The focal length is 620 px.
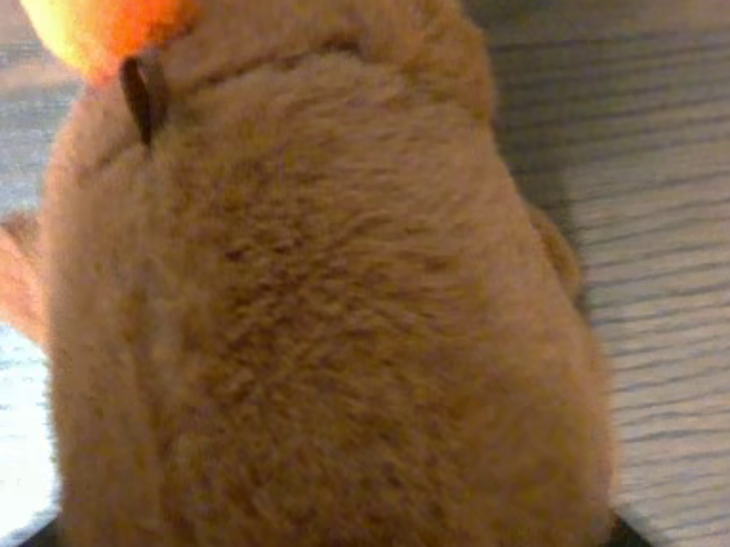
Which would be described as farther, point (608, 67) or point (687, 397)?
point (687, 397)

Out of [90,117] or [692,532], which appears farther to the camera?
[692,532]

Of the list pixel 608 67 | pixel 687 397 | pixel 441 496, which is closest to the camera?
pixel 441 496

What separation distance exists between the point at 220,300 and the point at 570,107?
8.3cm

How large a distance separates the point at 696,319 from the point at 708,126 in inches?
1.58

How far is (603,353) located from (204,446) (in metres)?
0.100

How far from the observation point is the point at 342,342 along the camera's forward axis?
65 millimetres

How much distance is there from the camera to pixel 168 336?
0.064 m

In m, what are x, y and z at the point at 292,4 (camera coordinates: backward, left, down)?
(-0.080, 0.010, -0.035)

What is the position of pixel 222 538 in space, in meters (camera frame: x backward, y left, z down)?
(-0.058, 0.013, 0.025)

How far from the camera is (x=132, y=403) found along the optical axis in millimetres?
63

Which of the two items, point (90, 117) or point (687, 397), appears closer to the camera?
point (90, 117)

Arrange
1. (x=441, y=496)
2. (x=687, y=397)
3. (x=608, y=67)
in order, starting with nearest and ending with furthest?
(x=441, y=496) → (x=608, y=67) → (x=687, y=397)

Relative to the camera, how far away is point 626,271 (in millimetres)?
129

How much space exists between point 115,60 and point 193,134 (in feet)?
0.056

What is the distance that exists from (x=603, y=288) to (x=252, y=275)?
8.8 cm

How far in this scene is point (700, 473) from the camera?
0.146 metres

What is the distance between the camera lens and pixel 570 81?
116mm

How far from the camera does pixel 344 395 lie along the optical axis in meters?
0.063

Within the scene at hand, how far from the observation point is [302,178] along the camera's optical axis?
0.231 ft

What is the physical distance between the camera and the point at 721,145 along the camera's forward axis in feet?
0.395

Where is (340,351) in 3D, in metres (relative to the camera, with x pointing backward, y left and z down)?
(-0.064, 0.003, 0.008)
